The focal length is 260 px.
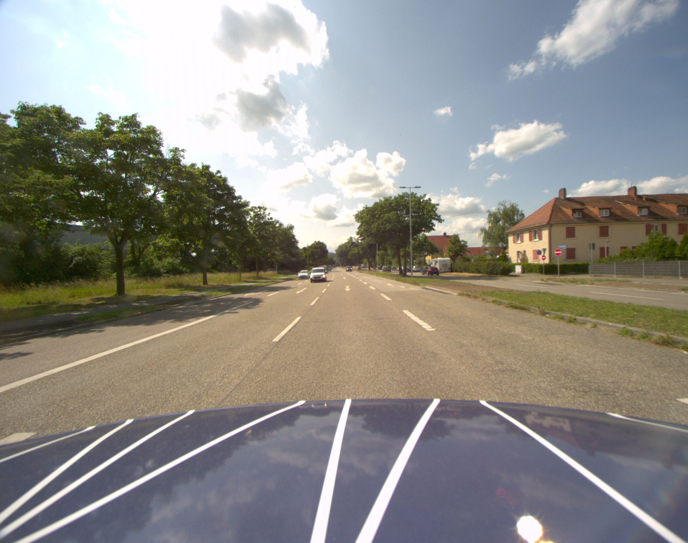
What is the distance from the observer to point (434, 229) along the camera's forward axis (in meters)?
31.7

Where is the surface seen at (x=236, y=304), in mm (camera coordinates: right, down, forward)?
(-5785, 1779, 14242)

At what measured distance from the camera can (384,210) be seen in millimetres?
31344

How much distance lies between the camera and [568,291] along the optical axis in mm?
14363

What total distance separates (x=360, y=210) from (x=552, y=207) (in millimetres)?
26358

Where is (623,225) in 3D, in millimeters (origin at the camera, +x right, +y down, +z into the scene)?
(35384, -5811, 32297)

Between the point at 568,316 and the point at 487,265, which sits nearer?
the point at 568,316

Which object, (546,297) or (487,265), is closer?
(546,297)

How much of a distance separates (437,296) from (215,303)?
1215 centimetres

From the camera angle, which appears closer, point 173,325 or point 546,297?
point 173,325

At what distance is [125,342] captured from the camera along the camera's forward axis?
23.2 ft

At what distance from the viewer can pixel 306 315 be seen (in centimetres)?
990

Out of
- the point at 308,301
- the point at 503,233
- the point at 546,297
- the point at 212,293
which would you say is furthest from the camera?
the point at 503,233

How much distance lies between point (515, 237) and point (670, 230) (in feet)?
54.4

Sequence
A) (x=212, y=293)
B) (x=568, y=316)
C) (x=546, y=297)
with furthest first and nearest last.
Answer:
(x=212, y=293), (x=546, y=297), (x=568, y=316)

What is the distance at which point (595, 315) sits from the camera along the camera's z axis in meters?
6.82

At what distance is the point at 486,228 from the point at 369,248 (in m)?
27.6

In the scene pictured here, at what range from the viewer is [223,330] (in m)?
7.94

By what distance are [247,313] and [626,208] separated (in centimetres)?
4858

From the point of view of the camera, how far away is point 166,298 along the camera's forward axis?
17.4 meters

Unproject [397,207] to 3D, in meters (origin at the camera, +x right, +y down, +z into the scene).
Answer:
(6.33, -7.47, 30.40)

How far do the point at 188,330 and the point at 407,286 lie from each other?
14864 mm

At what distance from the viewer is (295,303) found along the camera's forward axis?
1331 cm
